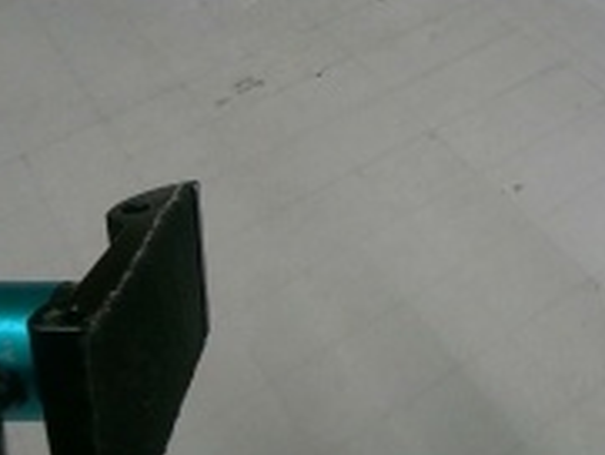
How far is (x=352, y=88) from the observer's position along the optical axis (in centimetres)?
20.6

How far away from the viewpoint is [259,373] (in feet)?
0.505

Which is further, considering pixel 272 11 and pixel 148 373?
pixel 272 11

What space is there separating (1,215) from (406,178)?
103 millimetres

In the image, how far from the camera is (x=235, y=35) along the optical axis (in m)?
0.228

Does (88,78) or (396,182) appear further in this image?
(88,78)

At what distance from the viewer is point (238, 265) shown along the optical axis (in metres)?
0.172

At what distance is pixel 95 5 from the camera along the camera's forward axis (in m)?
0.247

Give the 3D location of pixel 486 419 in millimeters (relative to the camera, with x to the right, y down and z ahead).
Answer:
(36, 38, 141)

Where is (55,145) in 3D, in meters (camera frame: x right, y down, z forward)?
(-0.068, -0.023, 0.205)

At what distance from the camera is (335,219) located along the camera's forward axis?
177mm

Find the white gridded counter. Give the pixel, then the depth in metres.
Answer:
[315,55], 0.218 metres

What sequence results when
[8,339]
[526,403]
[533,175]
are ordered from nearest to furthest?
[8,339] < [526,403] < [533,175]

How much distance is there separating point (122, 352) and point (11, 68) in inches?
7.03

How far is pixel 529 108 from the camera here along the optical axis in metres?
0.194

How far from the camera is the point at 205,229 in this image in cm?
18.0

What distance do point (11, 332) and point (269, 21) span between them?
6.80 inches

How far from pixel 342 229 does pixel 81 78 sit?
0.100 m
